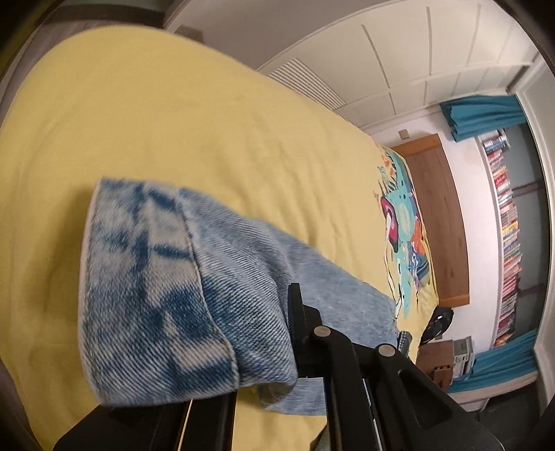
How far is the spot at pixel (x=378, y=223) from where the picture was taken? Approx. 513 millimetres
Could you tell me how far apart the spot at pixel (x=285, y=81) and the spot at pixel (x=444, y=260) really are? Approx. 1772 millimetres
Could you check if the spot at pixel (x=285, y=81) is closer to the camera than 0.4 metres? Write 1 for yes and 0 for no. 0
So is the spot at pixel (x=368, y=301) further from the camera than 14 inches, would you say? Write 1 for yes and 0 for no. 0
